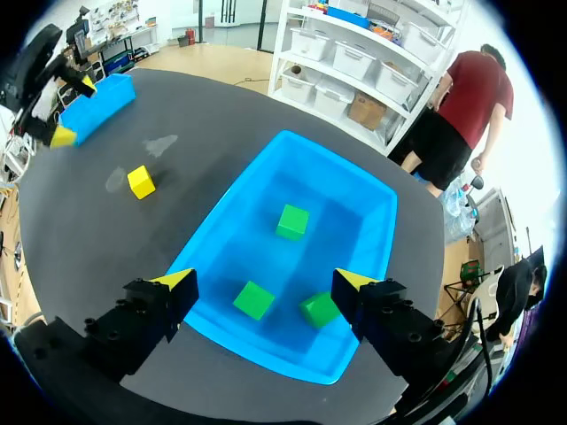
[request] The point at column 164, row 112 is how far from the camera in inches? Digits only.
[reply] 12.6
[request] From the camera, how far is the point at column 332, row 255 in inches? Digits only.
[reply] 8.8
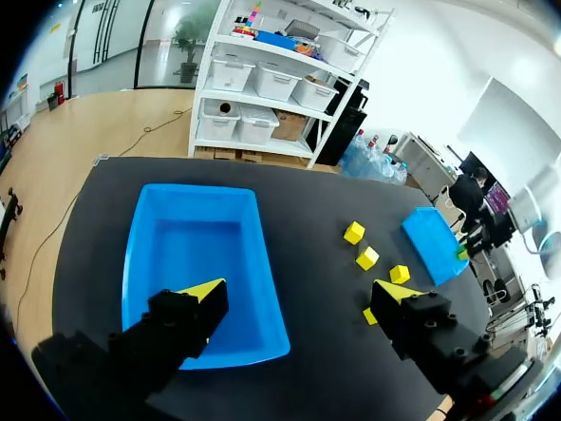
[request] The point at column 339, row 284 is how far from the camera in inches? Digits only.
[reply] 12.6
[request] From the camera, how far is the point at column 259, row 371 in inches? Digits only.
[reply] 7.6
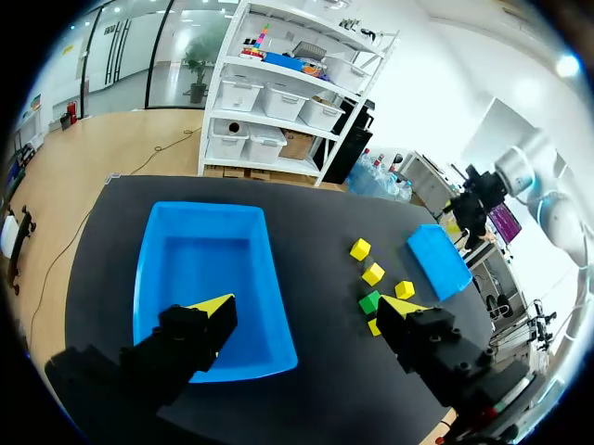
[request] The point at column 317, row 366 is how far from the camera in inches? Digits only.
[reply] 9.0
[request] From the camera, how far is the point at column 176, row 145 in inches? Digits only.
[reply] 60.6
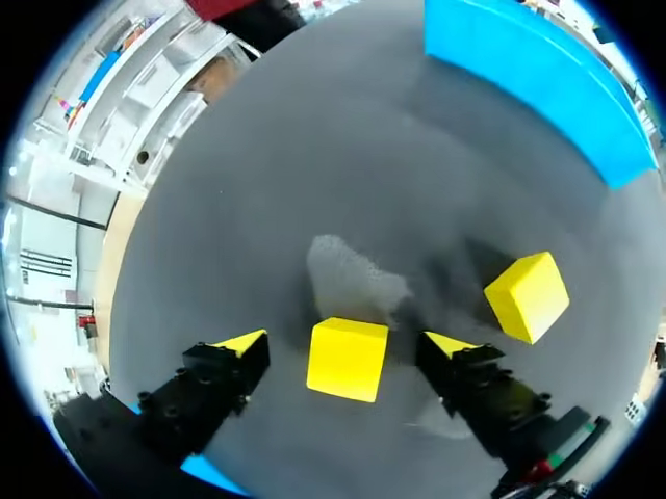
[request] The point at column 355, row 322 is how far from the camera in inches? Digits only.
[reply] 4.1
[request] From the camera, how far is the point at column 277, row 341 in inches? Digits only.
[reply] 4.6
